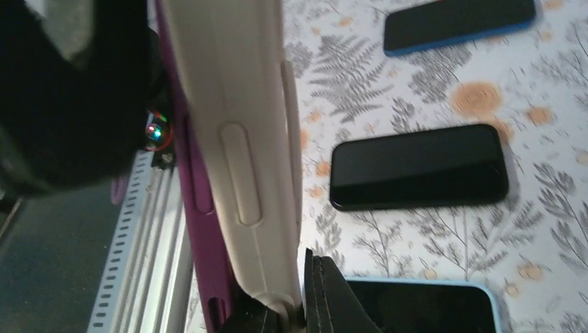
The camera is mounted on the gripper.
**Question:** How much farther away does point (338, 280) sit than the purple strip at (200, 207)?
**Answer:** 22mm.

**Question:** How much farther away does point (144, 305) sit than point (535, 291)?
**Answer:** 144mm.

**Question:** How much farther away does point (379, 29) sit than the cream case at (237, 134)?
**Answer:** 352mm.

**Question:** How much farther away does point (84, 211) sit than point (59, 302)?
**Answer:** 66mm.

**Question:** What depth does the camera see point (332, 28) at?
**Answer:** 432mm.

